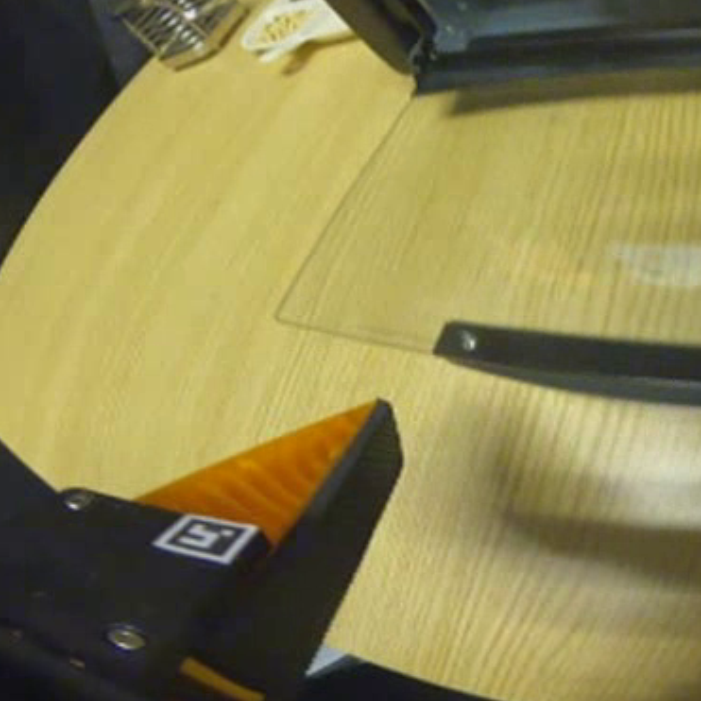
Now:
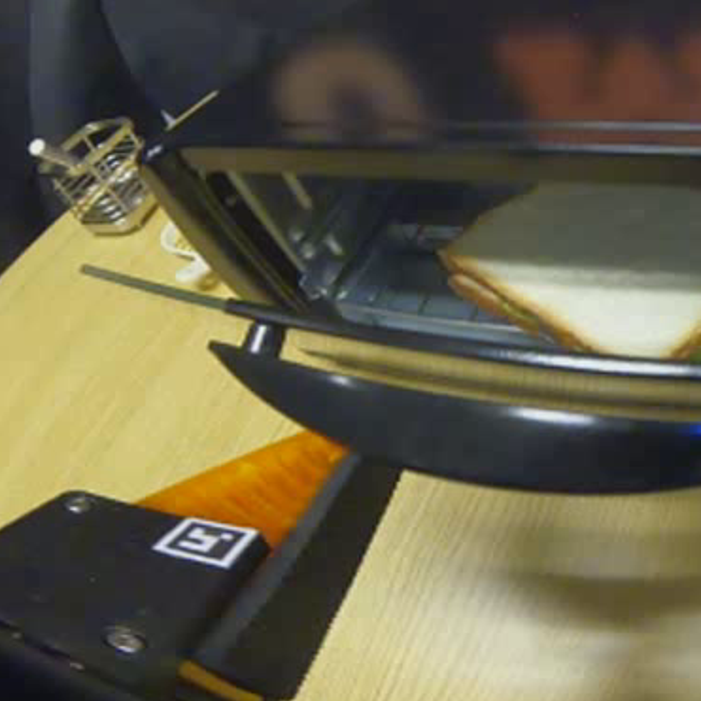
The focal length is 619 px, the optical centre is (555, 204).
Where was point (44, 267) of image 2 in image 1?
[122, 113]
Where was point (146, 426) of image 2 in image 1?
[239, 199]
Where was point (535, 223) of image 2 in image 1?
out of view
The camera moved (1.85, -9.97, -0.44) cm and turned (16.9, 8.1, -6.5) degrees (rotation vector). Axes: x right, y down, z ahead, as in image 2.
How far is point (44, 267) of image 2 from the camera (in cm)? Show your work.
In image 1: (122, 113)
Lens distortion: too large to triangulate
Depth by eye ≈ 53.7 cm
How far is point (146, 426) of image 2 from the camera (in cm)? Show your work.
In image 1: (239, 199)
Lens distortion: too large to triangulate
Depth by eye ≈ 33.0 cm
